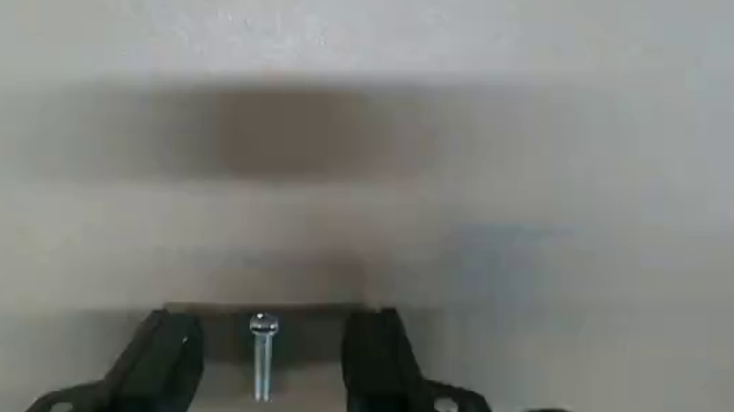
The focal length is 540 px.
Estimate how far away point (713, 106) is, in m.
0.158
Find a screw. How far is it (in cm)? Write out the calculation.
Position in the image: (264, 324)
Endpoints: (264, 313), (264, 401)
Span in pixels = 401 - 313 = 88 px
Real span ≈ 2.7 cm
Depth = focal length * real span / span in pixels = 540 * 2.7 / 88 = 16.6 cm
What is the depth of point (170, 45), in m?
0.154
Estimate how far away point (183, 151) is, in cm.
16.0
